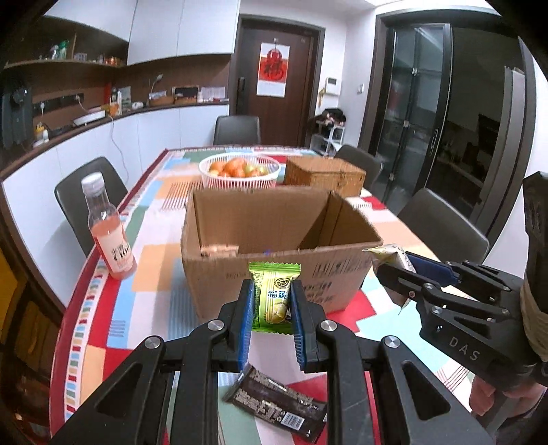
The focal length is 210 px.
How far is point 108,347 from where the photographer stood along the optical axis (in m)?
0.210

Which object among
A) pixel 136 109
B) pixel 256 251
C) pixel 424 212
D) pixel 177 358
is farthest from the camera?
pixel 136 109

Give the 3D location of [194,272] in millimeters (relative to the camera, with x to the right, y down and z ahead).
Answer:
(-75, 38, 192)

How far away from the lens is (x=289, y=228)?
1.224 feet

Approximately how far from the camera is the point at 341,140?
211.8 cm

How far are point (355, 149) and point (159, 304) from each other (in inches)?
40.43

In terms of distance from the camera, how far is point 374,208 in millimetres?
647

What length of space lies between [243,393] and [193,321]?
13.5 centimetres

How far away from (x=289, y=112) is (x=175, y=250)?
2405 millimetres

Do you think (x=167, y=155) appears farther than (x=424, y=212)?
Yes

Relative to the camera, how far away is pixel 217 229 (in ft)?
1.117

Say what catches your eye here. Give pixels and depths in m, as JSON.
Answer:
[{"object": "colourful table", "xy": [102, 308], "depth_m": 0.260}, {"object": "dark snack bar", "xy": [277, 403], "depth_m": 0.187}, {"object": "open cardboard box", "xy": [274, 236], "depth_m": 0.375}, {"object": "green snack packet", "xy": [274, 292], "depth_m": 0.114}, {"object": "pink drink bottle", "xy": [108, 233], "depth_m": 0.268}, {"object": "wicker box", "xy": [325, 174], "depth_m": 0.600}]

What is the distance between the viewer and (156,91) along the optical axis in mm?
1568

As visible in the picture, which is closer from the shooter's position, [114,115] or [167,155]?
[167,155]

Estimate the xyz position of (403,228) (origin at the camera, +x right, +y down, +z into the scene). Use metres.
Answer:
(0.408, -0.014, 0.562)

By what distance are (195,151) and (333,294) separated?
103.3 centimetres

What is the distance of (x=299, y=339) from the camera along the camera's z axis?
7.4 centimetres

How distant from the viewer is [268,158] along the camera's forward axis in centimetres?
71.1
